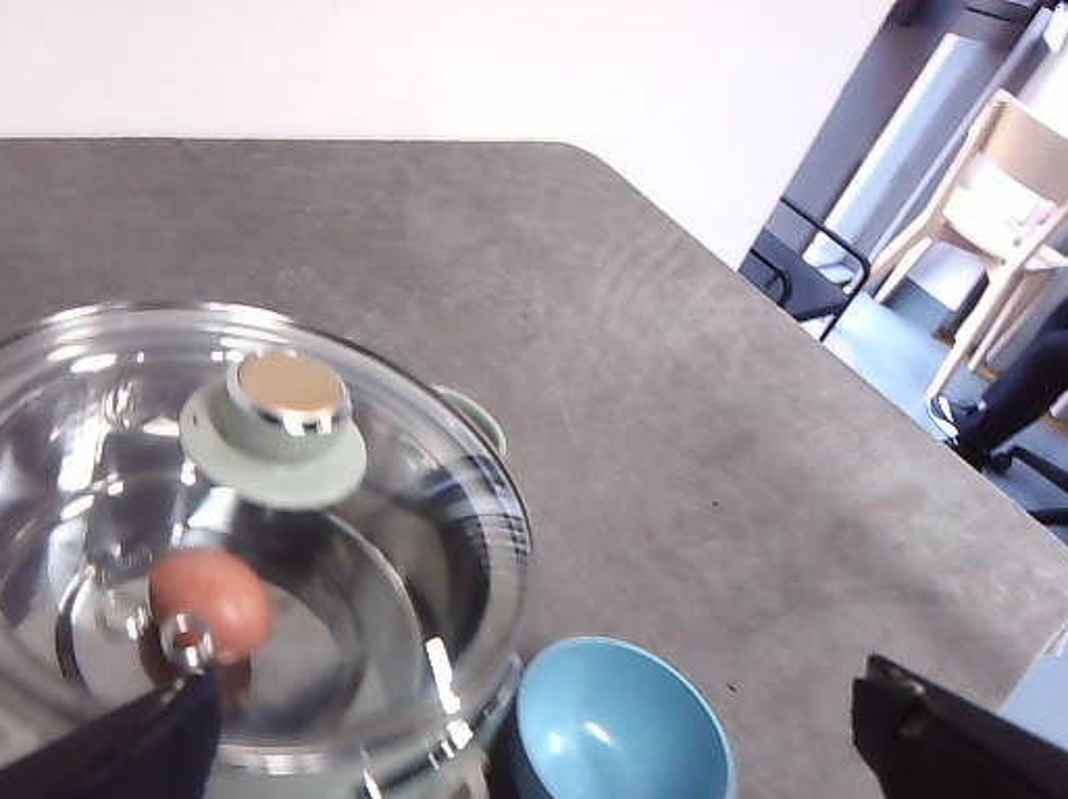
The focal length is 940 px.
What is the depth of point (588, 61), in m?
1.10
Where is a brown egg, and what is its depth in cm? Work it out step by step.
Position in the image: (209, 583)
Edges: (156, 562), (267, 635)
Size in the image = √((267 - 156)² + (635 - 562)²) = 133 px
Actual size ≈ 5.5 cm
Distance from the camera = focal length · actual size / size in the image = 940 · 5.5 / 133 = 38.9 cm
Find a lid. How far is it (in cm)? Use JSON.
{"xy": [117, 435], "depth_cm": 42.1}
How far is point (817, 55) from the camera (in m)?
1.42
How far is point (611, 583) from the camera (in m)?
0.63
